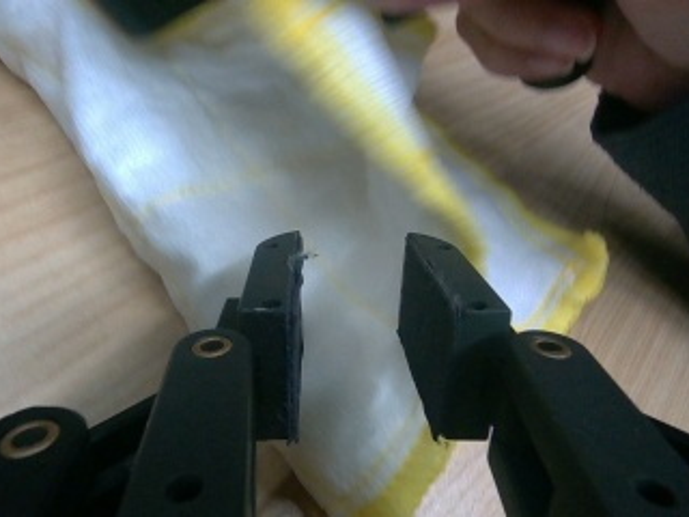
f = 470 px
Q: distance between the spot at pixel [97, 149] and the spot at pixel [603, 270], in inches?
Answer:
Approx. 6.8 in
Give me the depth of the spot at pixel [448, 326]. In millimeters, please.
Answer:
Approx. 78 mm
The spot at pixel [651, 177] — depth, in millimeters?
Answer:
Approx. 171 mm
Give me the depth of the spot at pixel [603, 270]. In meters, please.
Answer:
Approx. 0.180 m
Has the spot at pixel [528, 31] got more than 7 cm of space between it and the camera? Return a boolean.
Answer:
True
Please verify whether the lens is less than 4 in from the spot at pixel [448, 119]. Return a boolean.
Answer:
False
